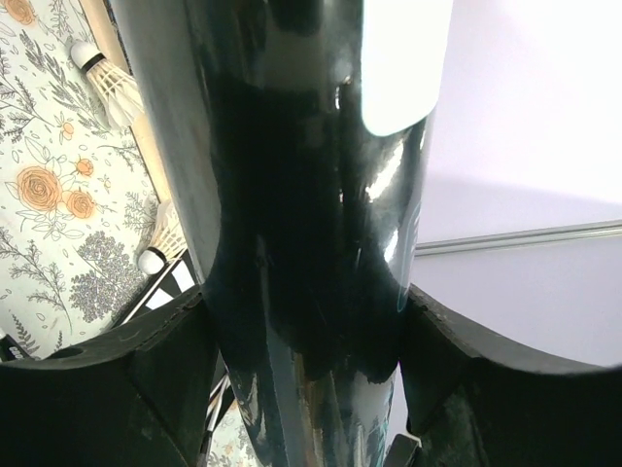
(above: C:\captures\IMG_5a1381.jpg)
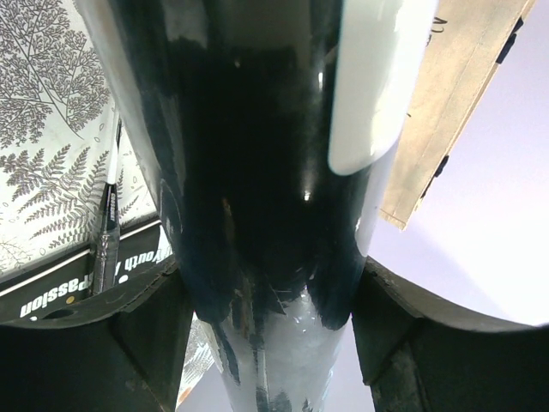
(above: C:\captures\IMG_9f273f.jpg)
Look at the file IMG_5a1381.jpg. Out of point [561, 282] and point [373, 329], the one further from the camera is point [561, 282].
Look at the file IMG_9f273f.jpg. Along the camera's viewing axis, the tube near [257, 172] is sixty-nine millimetres out.
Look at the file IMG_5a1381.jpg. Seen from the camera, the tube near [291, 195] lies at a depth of seventy-three millimetres.
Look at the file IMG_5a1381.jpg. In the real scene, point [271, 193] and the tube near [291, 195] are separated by four millimetres, point to point.
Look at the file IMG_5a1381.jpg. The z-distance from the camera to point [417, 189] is eighty-six millimetres.
